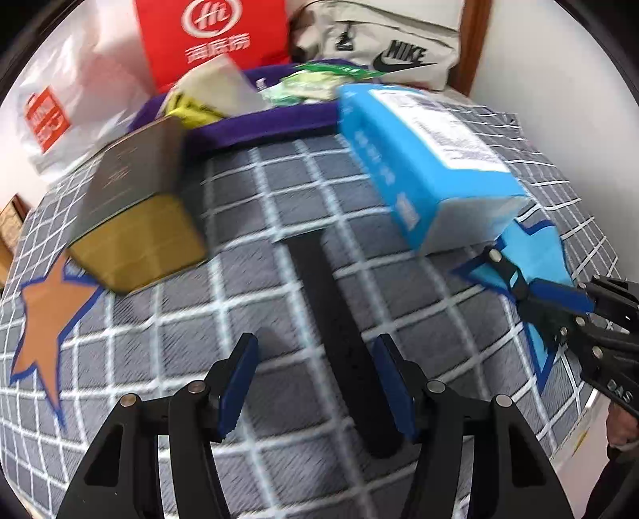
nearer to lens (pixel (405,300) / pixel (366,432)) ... Pixel (366,432).
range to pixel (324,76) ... 204 millimetres.
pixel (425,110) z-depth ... 143 millimetres.
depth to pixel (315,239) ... 152 millimetres.
